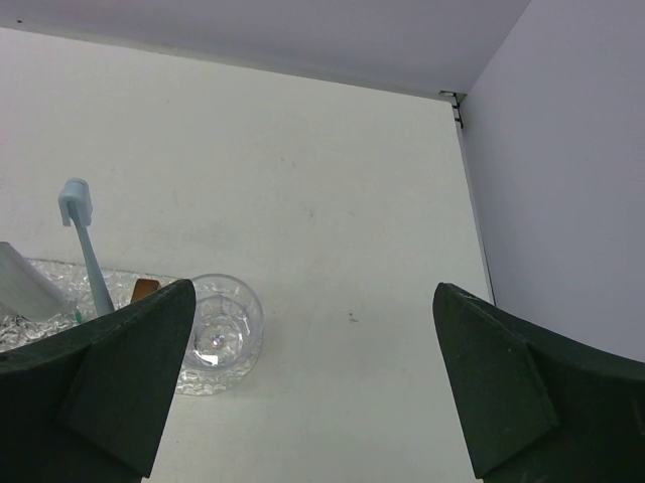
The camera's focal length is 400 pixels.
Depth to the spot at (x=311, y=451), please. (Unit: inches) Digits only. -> 15.1
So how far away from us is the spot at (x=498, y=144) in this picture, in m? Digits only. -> 0.582
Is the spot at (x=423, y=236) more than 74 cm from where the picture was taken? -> nope
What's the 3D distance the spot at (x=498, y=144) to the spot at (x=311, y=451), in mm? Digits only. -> 483
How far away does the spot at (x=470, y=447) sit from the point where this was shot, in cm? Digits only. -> 11.3
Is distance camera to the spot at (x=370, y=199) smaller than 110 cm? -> yep
